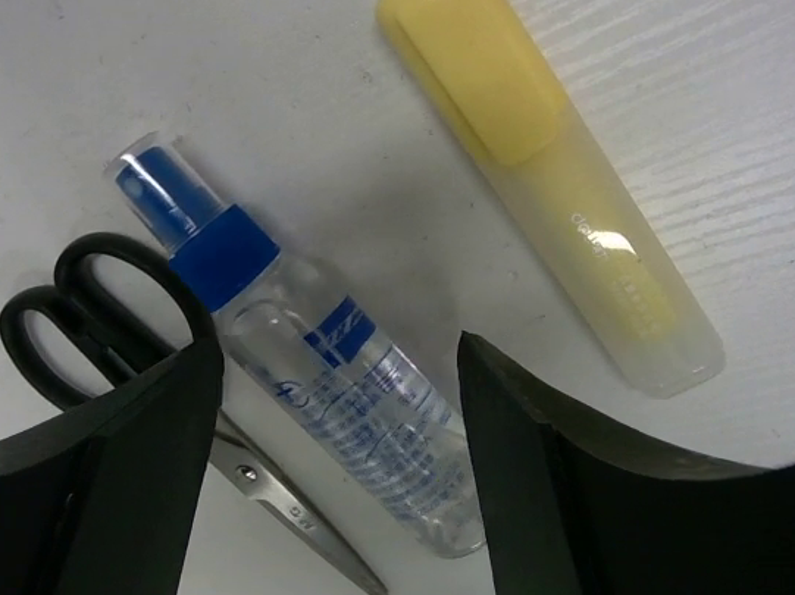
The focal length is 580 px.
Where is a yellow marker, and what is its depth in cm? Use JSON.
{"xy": [447, 16], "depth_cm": 11.3}
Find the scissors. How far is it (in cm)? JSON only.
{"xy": [116, 343], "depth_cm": 16.7}
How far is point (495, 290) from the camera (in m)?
0.152
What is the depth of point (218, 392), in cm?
14.4
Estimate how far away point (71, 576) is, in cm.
7.2
